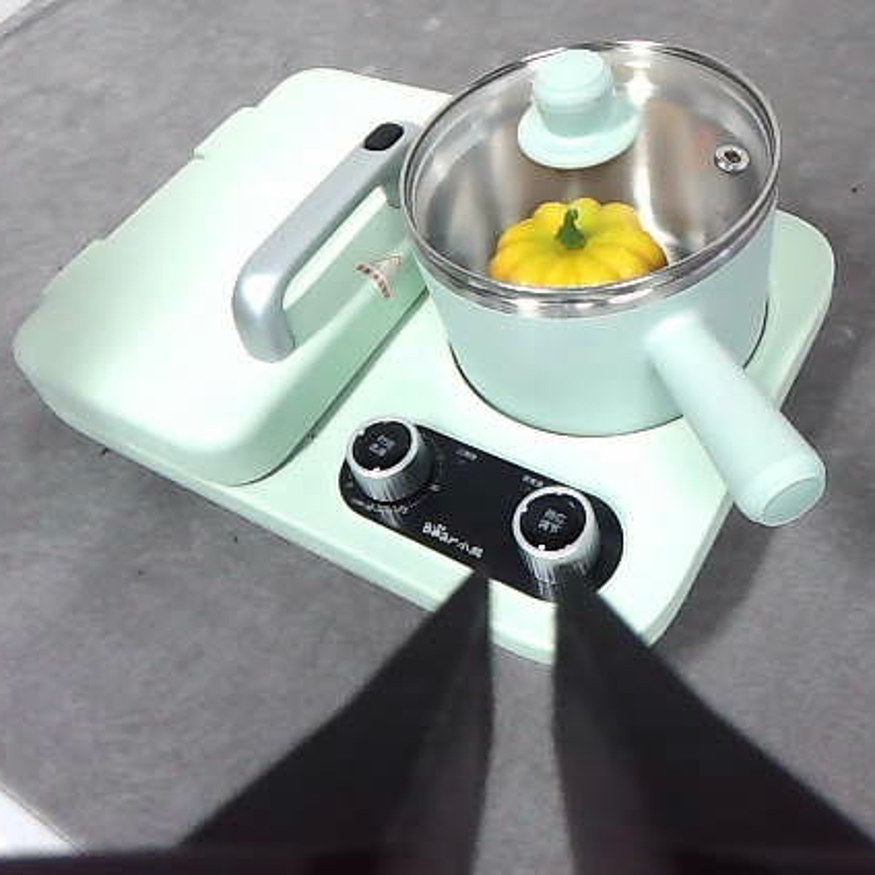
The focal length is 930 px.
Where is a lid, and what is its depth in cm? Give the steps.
Location: (595, 143)
Edges: (411, 223), (777, 131)
Span in pixels = sqrt((777 - 411)**2 + (223 - 131)**2) = 377 px
True span ~ 14.6 cm
Depth = focal length * true span / span in pixels = 930 * 14.6 / 377 = 36.0 cm
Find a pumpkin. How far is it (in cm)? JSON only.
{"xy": [578, 248], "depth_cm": 39.5}
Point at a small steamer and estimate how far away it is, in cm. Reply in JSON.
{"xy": [605, 370], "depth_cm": 36.6}
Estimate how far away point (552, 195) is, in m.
0.397
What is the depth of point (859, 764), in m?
0.358
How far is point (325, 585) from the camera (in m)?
0.446
